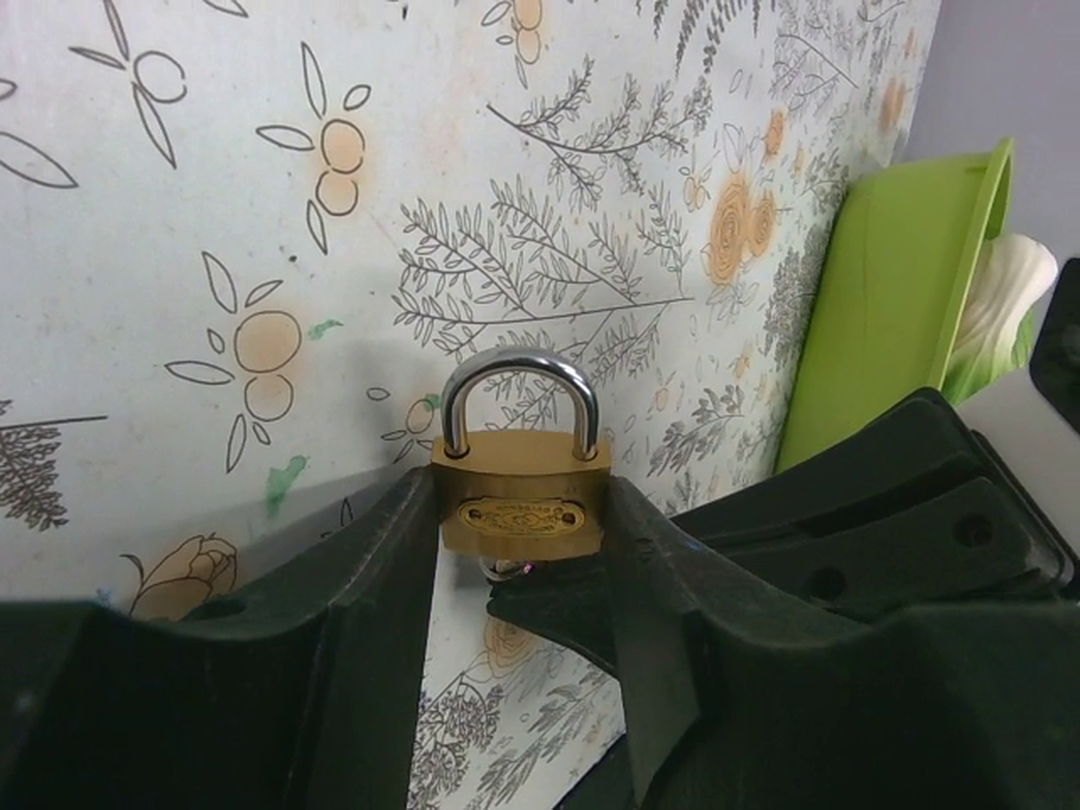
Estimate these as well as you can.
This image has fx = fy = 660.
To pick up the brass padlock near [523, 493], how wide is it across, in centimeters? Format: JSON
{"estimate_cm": 3.7}
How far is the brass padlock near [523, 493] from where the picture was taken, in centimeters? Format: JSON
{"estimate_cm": 13.3}
